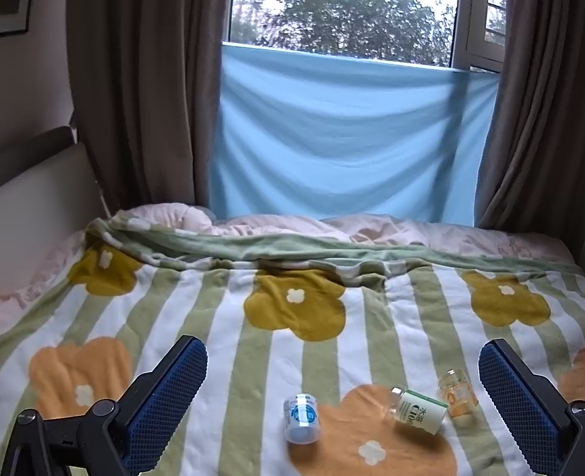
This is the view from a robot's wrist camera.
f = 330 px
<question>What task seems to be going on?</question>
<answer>Probably picking up small containers</answer>
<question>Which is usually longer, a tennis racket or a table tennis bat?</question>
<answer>A tennis racket is usually much longer than a table tennis bat.</answer>
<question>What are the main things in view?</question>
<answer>Bedding, small containers, curtains, a window, blue cloth, gripper fingers</answer>
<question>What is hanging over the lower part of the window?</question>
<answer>A light blue cloth</answer>
<question>Give me the range from the camera to the container located at 301,419. [inches]</question>
<answer>18.9</answer>
